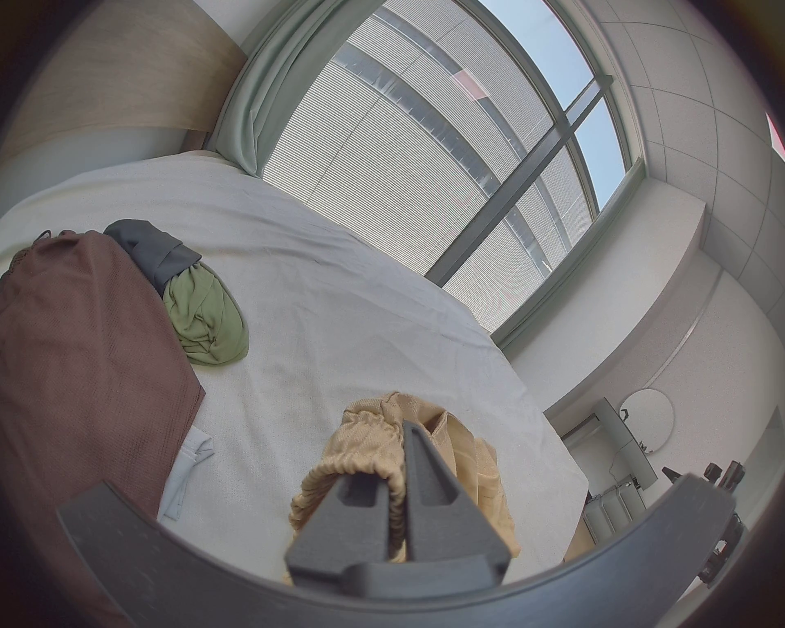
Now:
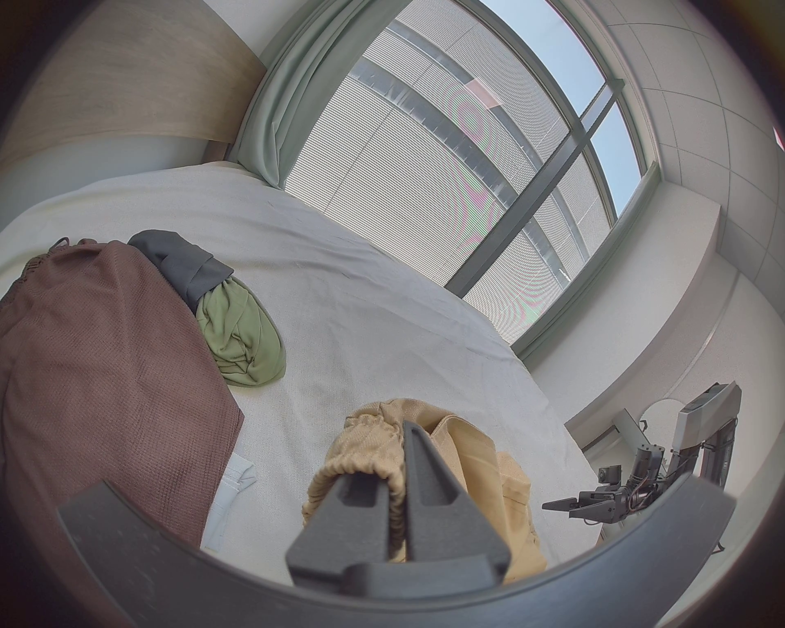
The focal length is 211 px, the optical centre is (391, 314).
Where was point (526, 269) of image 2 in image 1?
[508, 260]
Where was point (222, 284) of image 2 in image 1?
[189, 269]
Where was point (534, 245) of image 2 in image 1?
[518, 237]
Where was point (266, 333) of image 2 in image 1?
[229, 314]
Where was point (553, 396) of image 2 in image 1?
[533, 384]
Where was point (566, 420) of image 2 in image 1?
[545, 408]
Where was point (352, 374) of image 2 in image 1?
[316, 356]
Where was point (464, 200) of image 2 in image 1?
[444, 189]
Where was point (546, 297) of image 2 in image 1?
[527, 287]
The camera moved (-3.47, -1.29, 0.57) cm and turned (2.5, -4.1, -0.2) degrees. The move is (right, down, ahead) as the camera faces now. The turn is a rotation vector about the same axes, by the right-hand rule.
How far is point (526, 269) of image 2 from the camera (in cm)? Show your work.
Match in image 1: (508, 260)
Lens distortion: too large to triangulate
Estimated depth ≈ 147.2 cm
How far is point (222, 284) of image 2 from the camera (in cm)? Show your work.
Match in image 1: (189, 269)
Lens distortion: too large to triangulate
Estimated depth ≈ 22.7 cm
